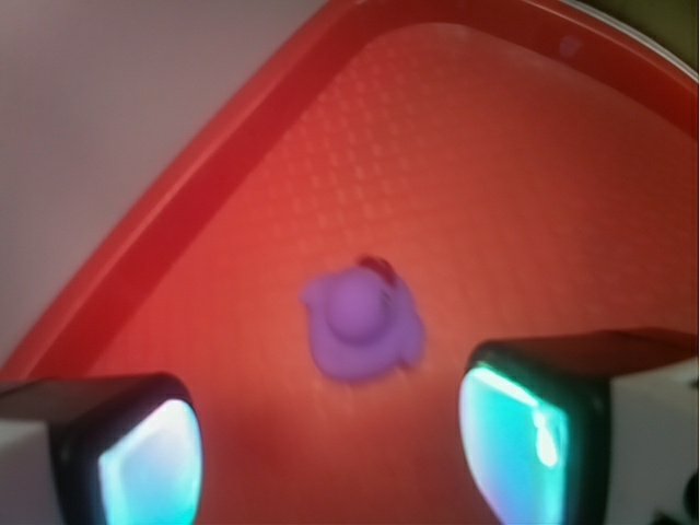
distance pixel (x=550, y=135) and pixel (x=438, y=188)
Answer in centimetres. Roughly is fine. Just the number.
5

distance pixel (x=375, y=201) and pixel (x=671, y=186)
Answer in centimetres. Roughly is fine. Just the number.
11

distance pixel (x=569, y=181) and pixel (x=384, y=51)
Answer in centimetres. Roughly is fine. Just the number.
9

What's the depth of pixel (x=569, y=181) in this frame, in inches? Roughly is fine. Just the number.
5

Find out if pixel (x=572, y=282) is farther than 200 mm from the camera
No

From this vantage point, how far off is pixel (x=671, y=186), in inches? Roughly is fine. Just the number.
5

